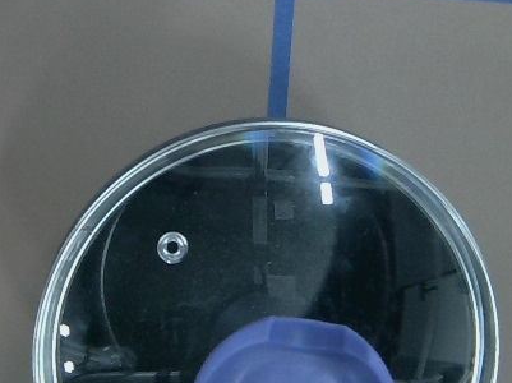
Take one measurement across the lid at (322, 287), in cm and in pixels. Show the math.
Physical size ≈ 16.8 cm
Opposite edges: (47, 287), (489, 287)
Size in the image = 489 - 47 = 442 px
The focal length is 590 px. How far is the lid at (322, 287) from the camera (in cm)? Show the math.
Distance from the camera = focal length × physical size / size in the image = 590 × 16.8 / 442 = 22.4 cm
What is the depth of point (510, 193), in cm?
31.8
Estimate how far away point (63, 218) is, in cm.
30.1
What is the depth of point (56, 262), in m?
0.214
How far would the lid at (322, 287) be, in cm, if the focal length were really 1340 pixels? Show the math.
Distance from the camera = focal length × physical size / size in the image = 1340 × 16.8 / 442 = 50.9 cm
